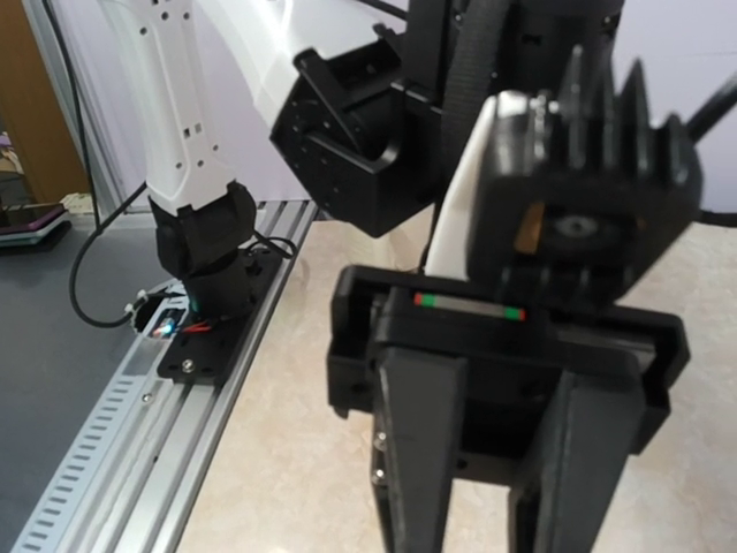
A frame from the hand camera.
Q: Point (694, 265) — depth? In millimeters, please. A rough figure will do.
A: About 552 mm.
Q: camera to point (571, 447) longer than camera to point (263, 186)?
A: No.
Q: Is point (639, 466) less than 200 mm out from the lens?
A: No.
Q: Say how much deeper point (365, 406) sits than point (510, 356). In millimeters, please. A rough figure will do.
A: About 38 mm.
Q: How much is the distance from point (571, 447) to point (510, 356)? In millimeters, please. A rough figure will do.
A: About 26 mm.
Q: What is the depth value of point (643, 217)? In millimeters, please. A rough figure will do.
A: About 85 mm.
